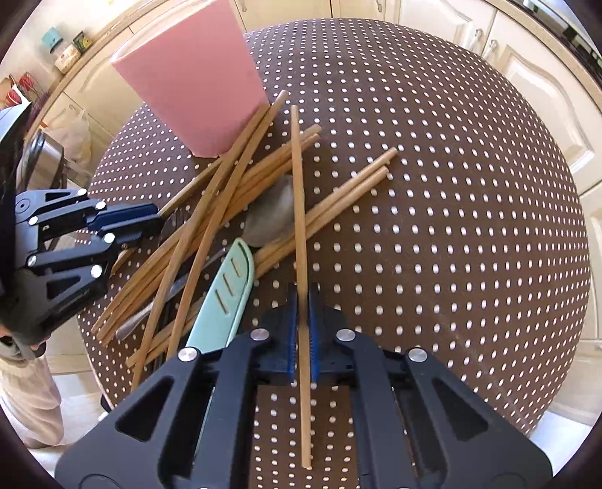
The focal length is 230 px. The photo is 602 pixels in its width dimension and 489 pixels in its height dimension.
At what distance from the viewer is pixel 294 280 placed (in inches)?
4.89

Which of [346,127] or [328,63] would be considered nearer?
[346,127]

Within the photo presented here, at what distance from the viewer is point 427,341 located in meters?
0.102

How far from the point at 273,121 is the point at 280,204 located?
0.224 feet

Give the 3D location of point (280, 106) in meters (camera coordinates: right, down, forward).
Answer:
(-0.016, -0.090, 0.149)

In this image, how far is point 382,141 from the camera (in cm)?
13.5

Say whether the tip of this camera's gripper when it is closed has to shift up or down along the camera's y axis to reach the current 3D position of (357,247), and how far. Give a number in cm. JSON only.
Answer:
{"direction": "up", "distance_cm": 2.8}

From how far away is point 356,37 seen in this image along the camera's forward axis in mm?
173

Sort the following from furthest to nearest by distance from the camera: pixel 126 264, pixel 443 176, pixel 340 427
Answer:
1. pixel 126 264
2. pixel 443 176
3. pixel 340 427

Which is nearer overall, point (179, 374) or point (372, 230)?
point (179, 374)

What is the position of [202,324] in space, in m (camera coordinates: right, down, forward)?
(-0.050, 0.046, 0.102)

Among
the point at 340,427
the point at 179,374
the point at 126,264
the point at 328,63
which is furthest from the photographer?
the point at 328,63

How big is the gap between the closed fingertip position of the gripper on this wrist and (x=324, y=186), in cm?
6.4

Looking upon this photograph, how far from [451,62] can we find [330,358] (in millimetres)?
269

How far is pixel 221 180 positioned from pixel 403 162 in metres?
0.109

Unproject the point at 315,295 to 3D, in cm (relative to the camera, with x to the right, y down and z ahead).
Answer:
(0.6, 3.0, 10.6)

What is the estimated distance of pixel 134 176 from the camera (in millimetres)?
164

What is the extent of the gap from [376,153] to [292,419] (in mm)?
168

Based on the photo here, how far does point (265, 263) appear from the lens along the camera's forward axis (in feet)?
0.409

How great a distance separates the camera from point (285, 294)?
123 mm

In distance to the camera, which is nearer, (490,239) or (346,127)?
(490,239)

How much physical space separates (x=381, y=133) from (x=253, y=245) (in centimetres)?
10.9

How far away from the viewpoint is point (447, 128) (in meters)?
0.131

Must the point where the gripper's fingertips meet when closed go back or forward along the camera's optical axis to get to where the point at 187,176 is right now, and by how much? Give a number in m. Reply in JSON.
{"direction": "forward", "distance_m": 0.022}

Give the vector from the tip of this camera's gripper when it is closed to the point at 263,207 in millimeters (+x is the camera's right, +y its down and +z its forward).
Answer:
(-24, -51, 4)

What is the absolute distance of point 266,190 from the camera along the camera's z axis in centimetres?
13.7

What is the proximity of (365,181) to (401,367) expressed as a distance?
9.9 cm
